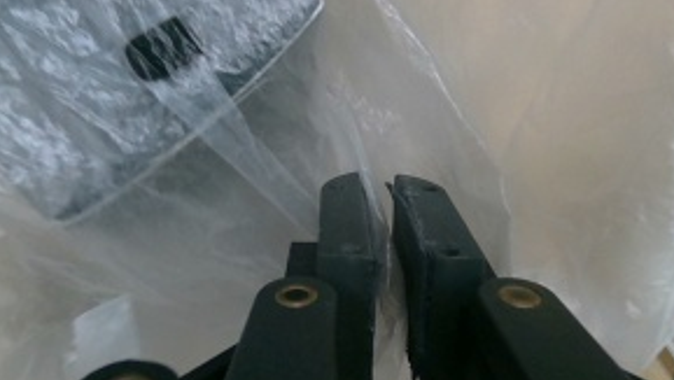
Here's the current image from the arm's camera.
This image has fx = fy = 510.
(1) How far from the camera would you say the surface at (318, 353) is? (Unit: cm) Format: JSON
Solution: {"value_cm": 6.1}
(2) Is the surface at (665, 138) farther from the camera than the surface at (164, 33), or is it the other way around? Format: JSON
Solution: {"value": "surface at (665, 138)"}
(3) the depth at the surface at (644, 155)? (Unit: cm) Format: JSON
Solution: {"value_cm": 17.9}
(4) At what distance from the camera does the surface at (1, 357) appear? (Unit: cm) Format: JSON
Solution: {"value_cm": 12.1}
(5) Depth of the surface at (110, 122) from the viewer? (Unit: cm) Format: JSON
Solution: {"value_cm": 11.3}
